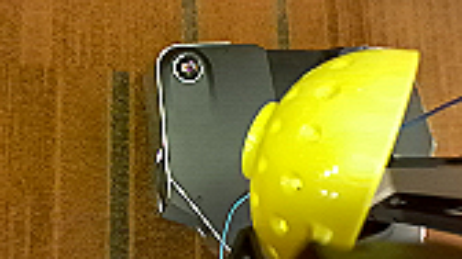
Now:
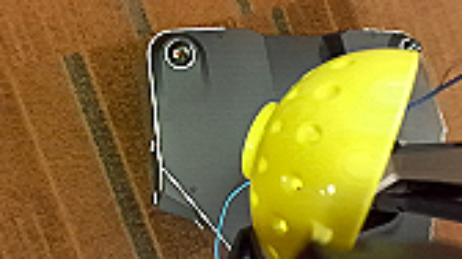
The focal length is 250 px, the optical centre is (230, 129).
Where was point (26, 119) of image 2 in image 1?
[58, 117]
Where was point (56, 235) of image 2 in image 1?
[40, 236]
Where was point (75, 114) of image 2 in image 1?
[103, 125]
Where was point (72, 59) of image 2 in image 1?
[120, 76]
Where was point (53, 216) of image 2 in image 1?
[46, 215]
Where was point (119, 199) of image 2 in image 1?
[114, 219]
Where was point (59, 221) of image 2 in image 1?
[49, 222]
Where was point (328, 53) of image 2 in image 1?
hidden
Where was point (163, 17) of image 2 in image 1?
hidden
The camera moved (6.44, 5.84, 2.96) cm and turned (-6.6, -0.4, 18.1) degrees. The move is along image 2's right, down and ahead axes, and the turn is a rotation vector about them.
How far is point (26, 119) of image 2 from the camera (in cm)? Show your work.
In image 1: (58, 117)
Lens distortion: small
Without the rotation = (58, 117) rotated by (6.6, 0.4, -18.1) degrees = (61, 142)
Parallax in x = 61 − 26 = 35 px
Pixels from centre = 61 − 230 = -169 px
Depth = (focal length × move right − pixels from centre × move ahead) / parallax = (250 × 6.44 − (-169) × 2.96) / 35 = (1610 − (-500.24)) / 35 = 2110.24 / 35 = 60.3 cm
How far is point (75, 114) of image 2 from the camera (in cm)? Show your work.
In image 1: (103, 125)
Lens distortion: small
Without the rotation = (103, 125) rotated by (6.6, 0.4, -18.1) degrees = (106, 136)
Parallax in x = 106 − 75 = 31 px
Pixels from centre = 106 − 230 = -124 px
Depth = (focal length × move right − pixels from centre × move ahead) / parallax = (250 × 6.44 − (-124) × 2.96) / 31 = (1610 − (-367.04)) / 31 = 1977.04 / 31 = 63.8 cm
